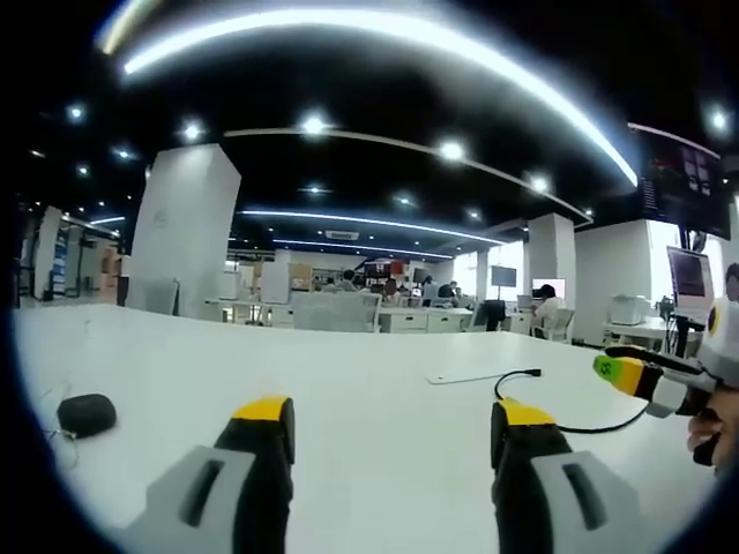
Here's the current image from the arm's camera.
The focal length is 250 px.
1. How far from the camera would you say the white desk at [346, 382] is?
Its depth is about 45.6 cm.
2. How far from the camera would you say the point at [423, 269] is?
Its depth is about 560.8 cm.
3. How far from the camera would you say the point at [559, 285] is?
Its depth is about 339.5 cm.
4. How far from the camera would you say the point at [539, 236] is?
Its depth is about 401.7 cm.
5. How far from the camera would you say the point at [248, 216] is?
Its depth is about 481.7 cm.
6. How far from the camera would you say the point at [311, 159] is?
Its depth is about 325.7 cm.
